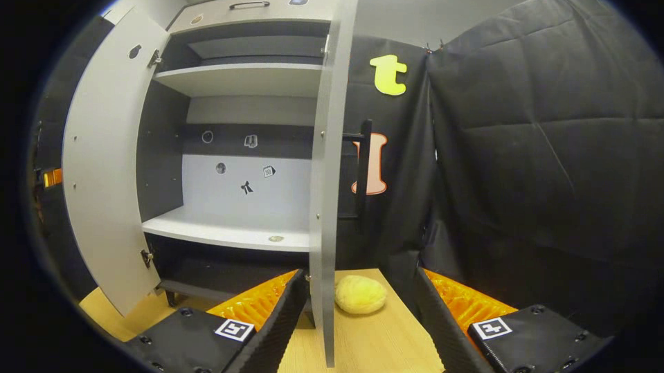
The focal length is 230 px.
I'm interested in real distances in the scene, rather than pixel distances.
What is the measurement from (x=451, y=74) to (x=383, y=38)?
0.48 meters

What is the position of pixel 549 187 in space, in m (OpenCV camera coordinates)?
(0.529, 0.008, 0.351)

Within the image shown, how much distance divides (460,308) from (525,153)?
0.60 metres

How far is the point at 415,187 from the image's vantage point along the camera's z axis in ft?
3.24

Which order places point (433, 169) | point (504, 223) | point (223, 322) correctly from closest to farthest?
point (223, 322) < point (504, 223) < point (433, 169)

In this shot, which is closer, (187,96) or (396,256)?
(187,96)

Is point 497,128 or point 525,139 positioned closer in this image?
point 525,139

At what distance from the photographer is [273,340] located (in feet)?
0.25

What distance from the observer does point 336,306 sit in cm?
60.1

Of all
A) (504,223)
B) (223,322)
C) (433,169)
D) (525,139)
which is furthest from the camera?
(433,169)

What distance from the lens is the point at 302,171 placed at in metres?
0.66

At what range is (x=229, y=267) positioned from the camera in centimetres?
60.6

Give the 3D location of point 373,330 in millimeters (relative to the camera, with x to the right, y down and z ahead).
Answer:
(97, 449, 483)

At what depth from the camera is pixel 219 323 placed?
0.07 meters

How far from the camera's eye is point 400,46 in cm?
95.7

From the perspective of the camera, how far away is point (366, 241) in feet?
3.22

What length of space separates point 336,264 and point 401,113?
2.834 feet

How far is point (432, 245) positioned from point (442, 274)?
168 mm

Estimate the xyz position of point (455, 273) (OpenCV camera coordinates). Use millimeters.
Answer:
(516, 432, 784)

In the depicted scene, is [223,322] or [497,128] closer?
[223,322]

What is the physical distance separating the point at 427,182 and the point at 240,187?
2.644 ft

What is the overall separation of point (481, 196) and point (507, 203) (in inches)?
5.15

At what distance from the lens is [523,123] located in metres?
0.42
